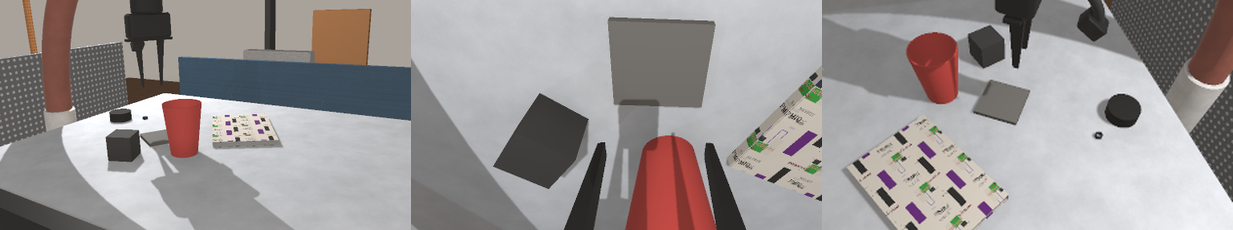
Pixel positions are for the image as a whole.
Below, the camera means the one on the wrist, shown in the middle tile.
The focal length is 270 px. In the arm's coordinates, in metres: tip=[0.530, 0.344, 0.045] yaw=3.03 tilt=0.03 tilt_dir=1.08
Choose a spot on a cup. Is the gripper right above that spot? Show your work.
Cup: pixel (670, 215)
Where the gripper would land: (657, 35)
Error right in the picture ≈ 0.011 m
Error up in the picture ≈ -0.106 m
Picture right, in the arm's axes = (cos(yaw), sin(yaw)) = (cos(3.03), sin(3.03)) = (-0.994, 0.111)
Picture up, in the arm's axes = (-sin(yaw), cos(yaw)) = (-0.111, -0.994)
Move = error right × picture right + error up × picture up = 0.011 × (-0.994, 0.111) + (-0.106) × (-0.111, -0.994) = (0.001, 0.107) m
Goal = tip + move = (0.530, 0.344) + (0.001, 0.107) = (0.531, 0.451) m
Distance to move = √(0.001² + 0.107²) = 0.107 m
Lined up (within 0.02 m)? 0.107 ≥ 0.02, so no
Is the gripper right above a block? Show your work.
Block: pixel (543, 142)
Where the gripper would land: (657, 35)
Error right in the picture ≈ -0.092 m
Error up in the picture ≈ -0.077 m
Picture right, in the arm's axes = (cos(yaw), sin(yaw)) = (cos(3.03), sin(3.03)) = (-0.994, 0.111)
Picture up, in the arm's axes = (-sin(yaw), cos(yaw)) = (-0.111, -0.994)
Move = error right × picture right + error up × picture up = -0.092 × (-0.994, 0.111) + (-0.077) × (-0.111, -0.994) = (0.100, 0.066) m
Goal = tip + move = (0.530, 0.344) + (0.100, 0.066) = (0.630, 0.410) m
Distance to move = √(0.100² + 0.066²) = 0.120 m
Lined up (within 0.02 m)? 0.120 ≥ 0.02, so no
